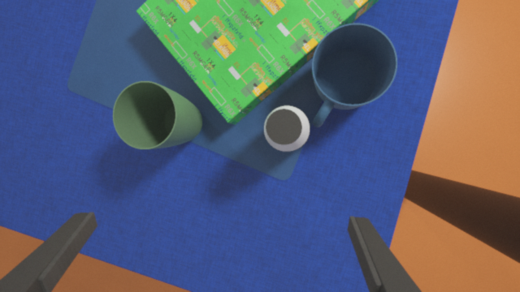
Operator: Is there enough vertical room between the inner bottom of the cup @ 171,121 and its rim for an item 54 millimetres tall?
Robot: yes
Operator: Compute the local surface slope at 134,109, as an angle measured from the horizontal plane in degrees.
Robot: about 87 degrees
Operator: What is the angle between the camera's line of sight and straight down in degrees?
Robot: about 9 degrees
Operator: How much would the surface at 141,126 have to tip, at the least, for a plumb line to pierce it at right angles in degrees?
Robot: about 86 degrees
